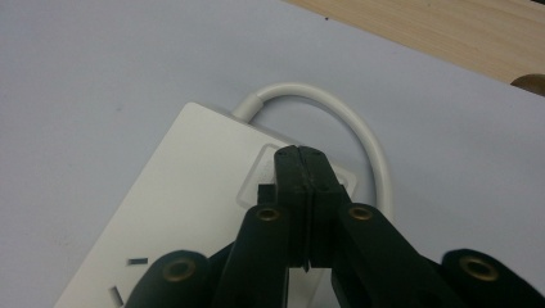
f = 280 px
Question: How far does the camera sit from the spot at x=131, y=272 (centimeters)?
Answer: ~10.5 centimeters

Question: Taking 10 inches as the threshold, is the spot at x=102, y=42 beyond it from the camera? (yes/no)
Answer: no

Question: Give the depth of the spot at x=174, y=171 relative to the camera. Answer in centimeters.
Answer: ~11.6 centimeters

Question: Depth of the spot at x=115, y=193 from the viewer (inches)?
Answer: ~5.5 inches

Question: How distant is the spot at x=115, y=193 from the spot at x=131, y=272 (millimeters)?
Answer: ~50 millimeters

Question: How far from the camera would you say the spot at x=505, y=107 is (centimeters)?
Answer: ~14.9 centimeters

